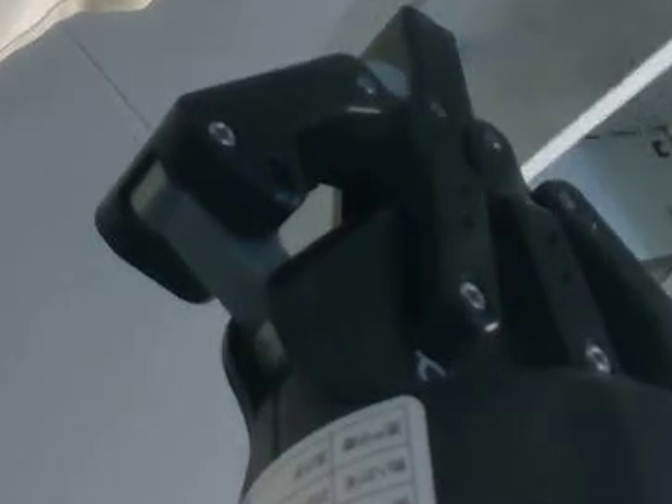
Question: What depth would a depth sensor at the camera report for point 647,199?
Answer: 0.47 metres

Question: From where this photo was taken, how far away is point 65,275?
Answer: 1.28 metres

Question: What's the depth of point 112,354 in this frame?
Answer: 1.27 metres

